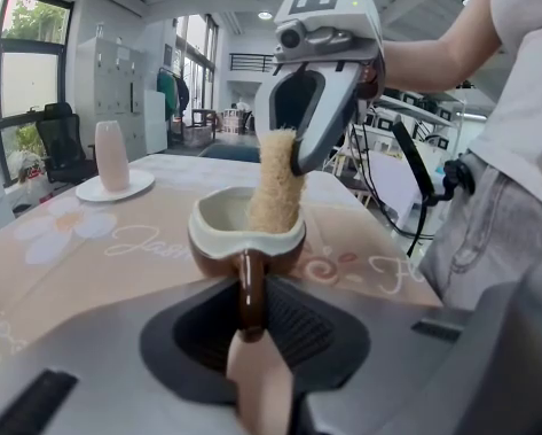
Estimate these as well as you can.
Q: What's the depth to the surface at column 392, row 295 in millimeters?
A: 161 millimeters.
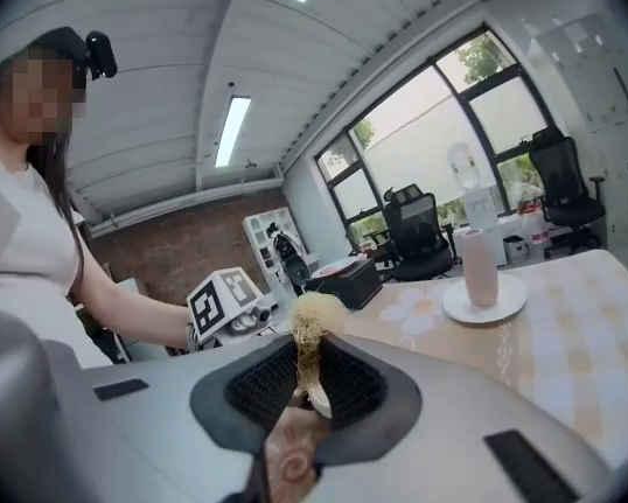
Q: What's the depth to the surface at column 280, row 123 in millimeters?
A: 2290 millimeters.
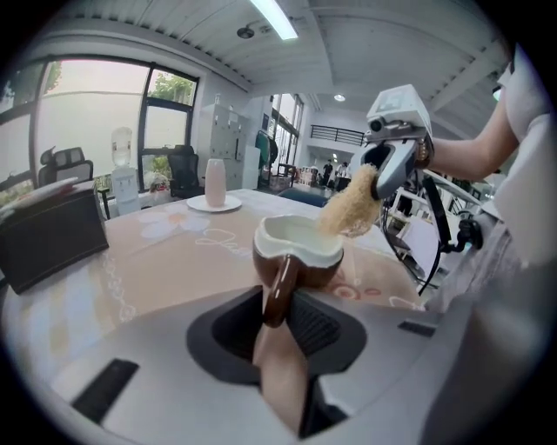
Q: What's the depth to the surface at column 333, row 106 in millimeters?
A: 3624 millimeters.
